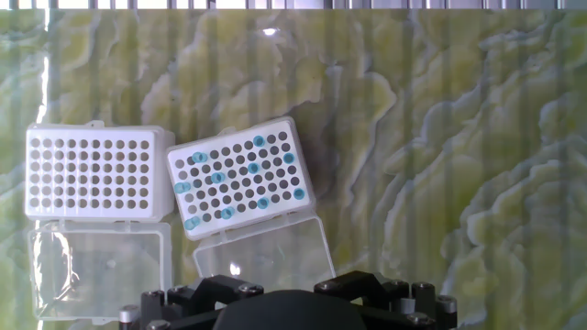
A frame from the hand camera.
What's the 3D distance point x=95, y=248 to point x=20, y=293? around 0.088 metres
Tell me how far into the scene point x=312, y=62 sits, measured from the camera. around 0.423 metres
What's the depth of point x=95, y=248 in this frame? around 0.417 metres
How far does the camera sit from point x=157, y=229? around 0.390 metres
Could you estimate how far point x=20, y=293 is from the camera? around 0.416 metres
